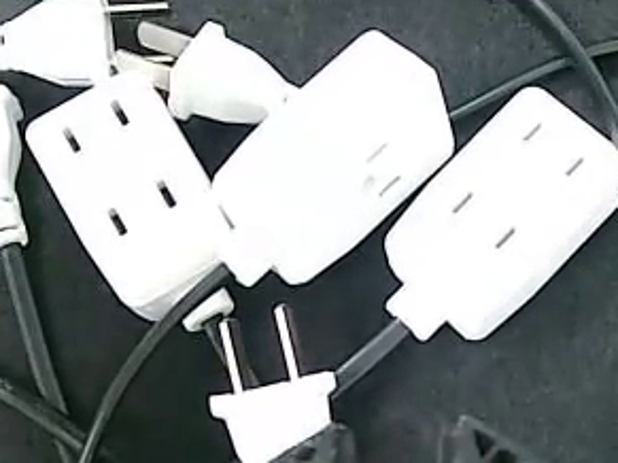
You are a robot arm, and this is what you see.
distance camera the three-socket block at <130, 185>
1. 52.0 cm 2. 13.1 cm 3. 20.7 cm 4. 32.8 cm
3. 20.7 cm
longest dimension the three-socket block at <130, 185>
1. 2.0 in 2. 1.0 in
1. 2.0 in
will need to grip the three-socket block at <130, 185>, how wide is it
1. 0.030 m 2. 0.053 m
1. 0.030 m
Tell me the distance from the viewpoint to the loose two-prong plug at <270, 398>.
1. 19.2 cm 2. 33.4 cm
1. 19.2 cm
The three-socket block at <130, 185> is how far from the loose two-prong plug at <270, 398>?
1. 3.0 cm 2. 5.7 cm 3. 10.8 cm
2. 5.7 cm
